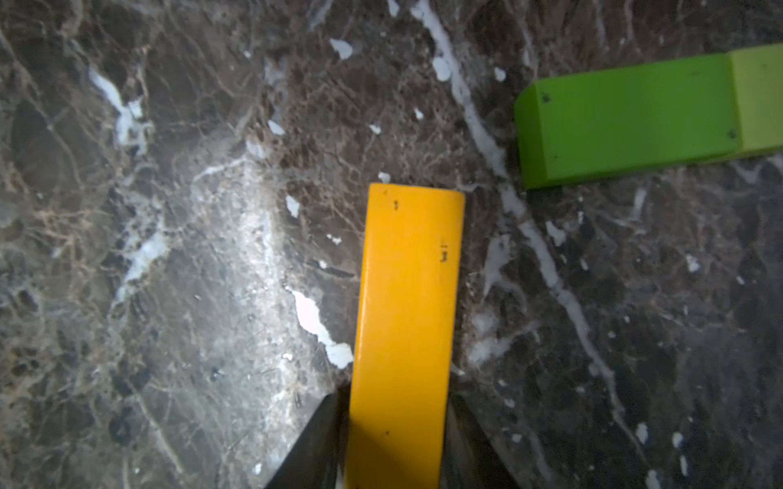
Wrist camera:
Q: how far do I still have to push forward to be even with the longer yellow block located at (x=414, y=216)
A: Looks like 1.4 cm.
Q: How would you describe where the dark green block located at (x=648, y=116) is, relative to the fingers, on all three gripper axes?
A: Should be 8.0 cm to the right, 8.5 cm up and 3.1 cm forward.
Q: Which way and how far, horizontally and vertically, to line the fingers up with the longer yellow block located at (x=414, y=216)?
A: You'd go 0.7 cm to the right and 6.0 cm up.
